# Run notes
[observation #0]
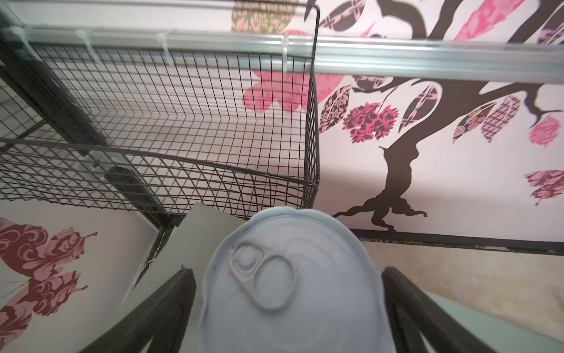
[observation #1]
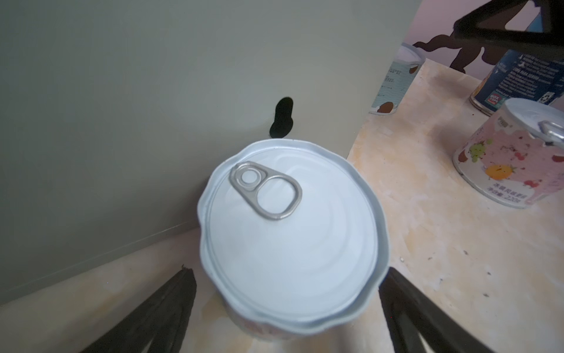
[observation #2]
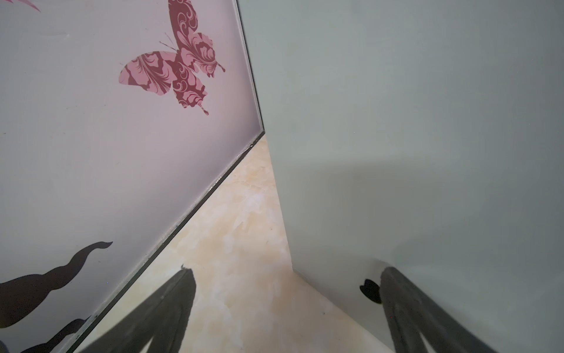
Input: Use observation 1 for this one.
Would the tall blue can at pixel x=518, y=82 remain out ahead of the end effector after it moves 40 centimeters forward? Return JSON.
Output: {"answer": false}
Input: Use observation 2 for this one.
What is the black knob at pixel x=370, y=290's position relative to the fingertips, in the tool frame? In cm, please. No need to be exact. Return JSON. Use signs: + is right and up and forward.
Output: {"right_cm": 5, "up_cm": -3, "forward_cm": 2}
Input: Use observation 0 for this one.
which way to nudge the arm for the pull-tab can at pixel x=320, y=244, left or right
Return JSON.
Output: {"answer": "right"}
